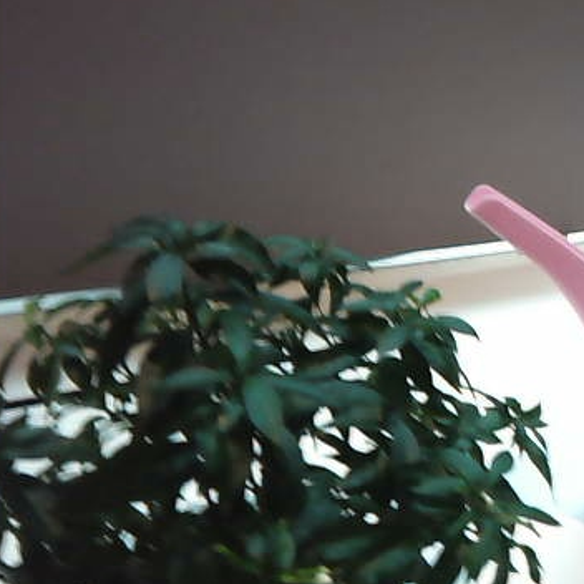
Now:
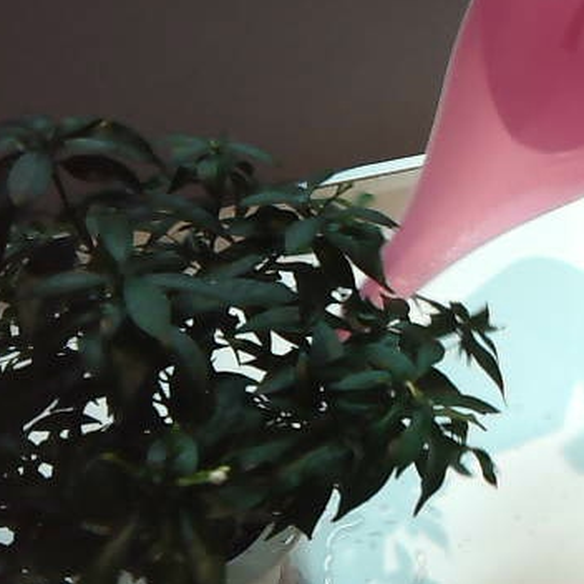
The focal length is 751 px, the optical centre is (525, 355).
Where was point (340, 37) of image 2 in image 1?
[420, 136]
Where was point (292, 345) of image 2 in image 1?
[372, 442]
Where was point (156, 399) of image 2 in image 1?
[248, 485]
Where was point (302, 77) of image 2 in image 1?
[381, 169]
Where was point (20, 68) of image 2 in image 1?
[126, 144]
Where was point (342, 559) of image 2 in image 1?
out of view
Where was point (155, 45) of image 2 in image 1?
[251, 133]
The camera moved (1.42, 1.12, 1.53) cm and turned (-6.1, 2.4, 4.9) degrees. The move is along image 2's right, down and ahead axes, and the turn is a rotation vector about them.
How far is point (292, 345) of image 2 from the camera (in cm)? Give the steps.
In image 1: (372, 442)
Lens distortion: small
Without the rotation = (372, 442) rotated by (6.1, -2.4, -4.9) degrees = (345, 376)
Shift in x = 345 − 292 = 53 px
Pixels from centre = 345 − 525 = -180 px
Depth = (focal length × move right − pixels from centre × move ahead) ÷ shift = (751 × 1.42 − (-180) × 1.53) ÷ 53 = (1066.42 − (-275.4)) ÷ 53 = 1341.82 ÷ 53 = 25.3 cm
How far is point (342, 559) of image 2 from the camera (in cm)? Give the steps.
In image 1: out of view, so can't triangulate
Estimated depth ≈ 49.9 cm
